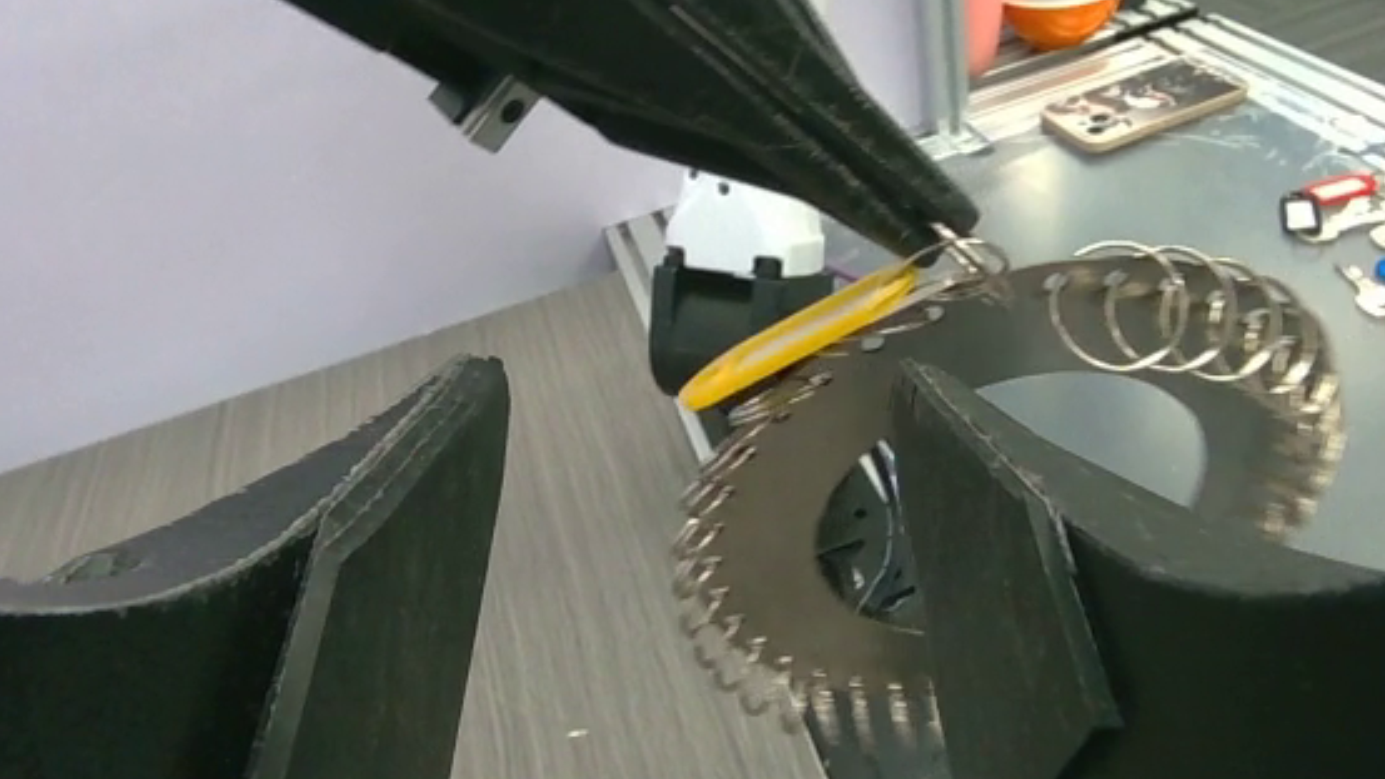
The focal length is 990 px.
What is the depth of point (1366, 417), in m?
0.495
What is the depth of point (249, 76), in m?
0.638
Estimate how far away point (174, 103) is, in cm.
63.0
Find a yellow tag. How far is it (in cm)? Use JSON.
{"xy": [800, 336], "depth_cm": 16.2}
